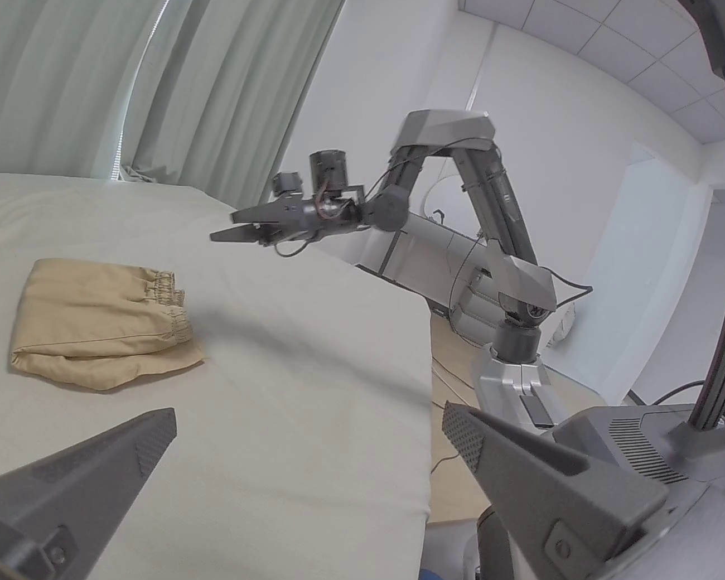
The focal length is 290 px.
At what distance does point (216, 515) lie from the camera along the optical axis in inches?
7.93

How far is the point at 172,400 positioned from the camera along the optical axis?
0.920ft

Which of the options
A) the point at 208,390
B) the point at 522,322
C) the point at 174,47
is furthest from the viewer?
the point at 174,47

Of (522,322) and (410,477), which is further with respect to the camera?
(522,322)

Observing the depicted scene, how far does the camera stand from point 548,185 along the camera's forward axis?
8.319 ft

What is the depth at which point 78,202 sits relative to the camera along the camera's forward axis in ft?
1.885

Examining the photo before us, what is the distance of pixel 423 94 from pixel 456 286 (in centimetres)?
178.9

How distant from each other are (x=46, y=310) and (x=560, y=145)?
11.565 ft

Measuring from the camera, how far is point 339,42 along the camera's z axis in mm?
1829

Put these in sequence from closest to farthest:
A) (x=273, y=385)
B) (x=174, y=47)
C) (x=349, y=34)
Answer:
(x=273, y=385) → (x=174, y=47) → (x=349, y=34)

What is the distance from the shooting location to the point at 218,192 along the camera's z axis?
1.672 m

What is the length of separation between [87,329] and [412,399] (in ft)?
1.731

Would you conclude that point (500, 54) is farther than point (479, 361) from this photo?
Yes

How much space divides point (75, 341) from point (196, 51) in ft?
4.795

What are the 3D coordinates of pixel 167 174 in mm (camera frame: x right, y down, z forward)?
(-1028, -621, 1245)

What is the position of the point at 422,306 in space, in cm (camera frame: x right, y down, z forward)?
(24.6, 6.8, 119.9)

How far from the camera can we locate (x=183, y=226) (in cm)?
79.5

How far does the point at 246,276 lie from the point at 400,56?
2196mm

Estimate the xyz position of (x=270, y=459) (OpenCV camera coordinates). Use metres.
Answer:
(-0.095, 0.191, 0.286)

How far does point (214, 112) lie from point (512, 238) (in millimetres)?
1677

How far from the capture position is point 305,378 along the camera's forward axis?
0.445 metres

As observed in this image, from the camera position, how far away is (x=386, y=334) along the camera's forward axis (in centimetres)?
75.9
